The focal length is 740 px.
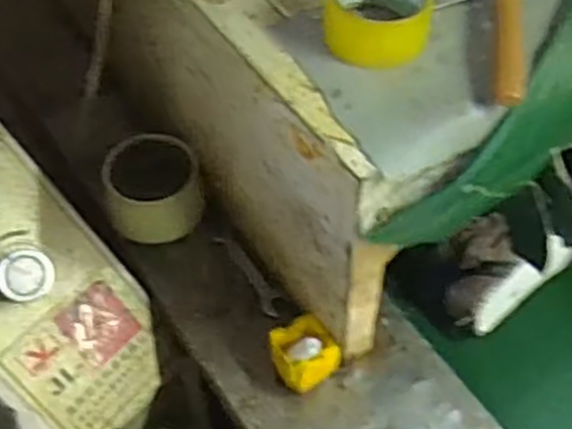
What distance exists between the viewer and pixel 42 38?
1.200 metres

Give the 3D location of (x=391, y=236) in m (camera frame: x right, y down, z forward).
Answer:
(0.094, 0.019, 0.651)

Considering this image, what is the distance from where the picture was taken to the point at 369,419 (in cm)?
81.6

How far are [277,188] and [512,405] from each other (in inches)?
17.06

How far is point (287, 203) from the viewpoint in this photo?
0.734 metres

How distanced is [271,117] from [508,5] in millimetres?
239

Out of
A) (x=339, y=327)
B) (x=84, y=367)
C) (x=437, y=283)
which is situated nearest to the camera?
(x=339, y=327)

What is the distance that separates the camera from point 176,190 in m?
0.918

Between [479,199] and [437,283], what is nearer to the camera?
[479,199]

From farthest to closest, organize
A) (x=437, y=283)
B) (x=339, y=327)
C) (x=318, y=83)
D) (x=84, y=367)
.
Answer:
(x=437, y=283), (x=84, y=367), (x=339, y=327), (x=318, y=83)

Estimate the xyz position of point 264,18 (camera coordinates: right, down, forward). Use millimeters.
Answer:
(-19, -181, 687)

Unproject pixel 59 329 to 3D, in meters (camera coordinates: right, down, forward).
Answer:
(-0.256, 0.130, 0.873)

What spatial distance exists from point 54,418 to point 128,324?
5.11 inches

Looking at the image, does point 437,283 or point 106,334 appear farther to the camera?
point 437,283

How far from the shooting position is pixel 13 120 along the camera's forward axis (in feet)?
3.493

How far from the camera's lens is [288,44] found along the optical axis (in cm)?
66.3

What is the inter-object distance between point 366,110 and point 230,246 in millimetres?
362

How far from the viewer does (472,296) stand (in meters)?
0.876

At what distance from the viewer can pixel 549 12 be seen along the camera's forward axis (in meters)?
0.681

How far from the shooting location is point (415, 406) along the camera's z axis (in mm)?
819

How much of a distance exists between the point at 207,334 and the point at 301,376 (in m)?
0.138

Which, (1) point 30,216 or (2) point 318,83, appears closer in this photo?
(2) point 318,83

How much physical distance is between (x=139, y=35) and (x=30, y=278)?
298 mm
